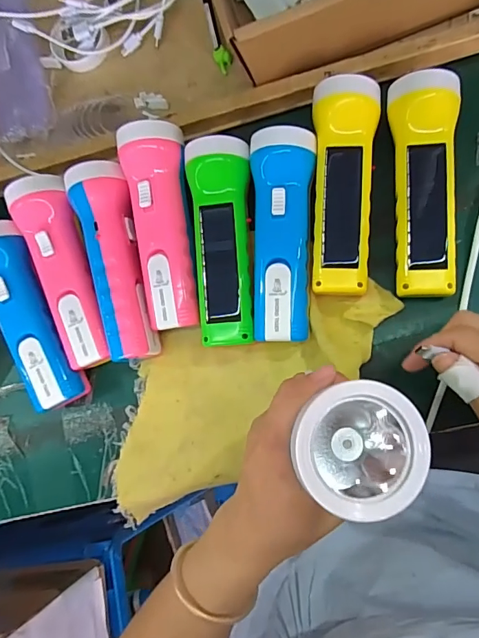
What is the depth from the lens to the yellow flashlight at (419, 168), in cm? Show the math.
Edge pixels: (423, 70), (423, 297)
Actual size across the line of sight ~ 17.4 cm
Size in pixels = 297 - 70 = 227 px
Focal length ~ 440 px
Distance from the camera = focal length * actual size / size in pixels = 440 * 17.4 / 227 = 33.7 cm
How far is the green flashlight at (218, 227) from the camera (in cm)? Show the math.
Edge pixels: (217, 134), (221, 346)
Actual size across the line of sight ~ 17.3 cm
Size in pixels = sqrt((221 - 217)**2 + (346 - 134)**2) = 212 px
Distance from the camera = focal length * actual size / size in pixels = 440 * 17.3 / 212 = 35.9 cm
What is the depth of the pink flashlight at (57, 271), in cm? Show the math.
Edge pixels: (27, 175), (91, 368)
Actual size across the line of sight ~ 17.3 cm
Size in pixels = sqrt((91 - 27)**2 + (368 - 175)**2) = 203 px
Distance from the camera = focal length * actual size / size in pixels = 440 * 17.3 / 203 = 37.5 cm
